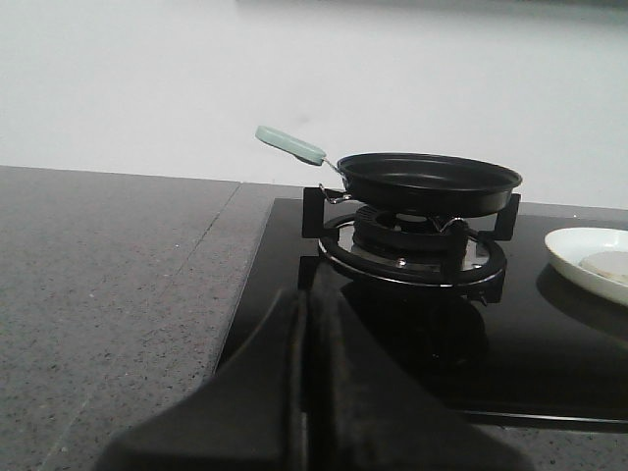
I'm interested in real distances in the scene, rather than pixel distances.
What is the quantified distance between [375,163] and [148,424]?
47.3cm

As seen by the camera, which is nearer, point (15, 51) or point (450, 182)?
point (450, 182)

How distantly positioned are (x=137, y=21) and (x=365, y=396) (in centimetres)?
72.1

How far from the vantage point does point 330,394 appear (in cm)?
8.1

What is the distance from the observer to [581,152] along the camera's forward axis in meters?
0.732

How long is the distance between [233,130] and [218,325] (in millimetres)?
447

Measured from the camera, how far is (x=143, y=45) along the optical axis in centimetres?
68.8

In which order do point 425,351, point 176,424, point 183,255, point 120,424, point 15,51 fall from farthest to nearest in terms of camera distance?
point 15,51 → point 183,255 → point 425,351 → point 120,424 → point 176,424

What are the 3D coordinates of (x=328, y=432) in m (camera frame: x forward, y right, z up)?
(0.076, 0.002, -0.034)

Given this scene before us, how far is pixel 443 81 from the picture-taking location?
2.295ft

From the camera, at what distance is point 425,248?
41.8 cm

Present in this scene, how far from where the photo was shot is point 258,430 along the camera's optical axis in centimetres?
6.1

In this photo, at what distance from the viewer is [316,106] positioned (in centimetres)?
71.2

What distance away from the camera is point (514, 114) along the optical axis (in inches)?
28.10

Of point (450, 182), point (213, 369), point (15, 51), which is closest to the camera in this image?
point (213, 369)

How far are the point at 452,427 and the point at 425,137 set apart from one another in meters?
0.693

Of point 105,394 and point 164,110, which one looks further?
point 164,110

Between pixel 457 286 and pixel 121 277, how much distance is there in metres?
0.276

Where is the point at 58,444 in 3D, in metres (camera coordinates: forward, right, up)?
(0.221, -0.117, -0.105)

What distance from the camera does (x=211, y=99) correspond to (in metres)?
0.711

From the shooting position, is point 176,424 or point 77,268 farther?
point 77,268

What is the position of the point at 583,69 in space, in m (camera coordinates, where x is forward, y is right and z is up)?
(0.694, 0.384, 0.207)
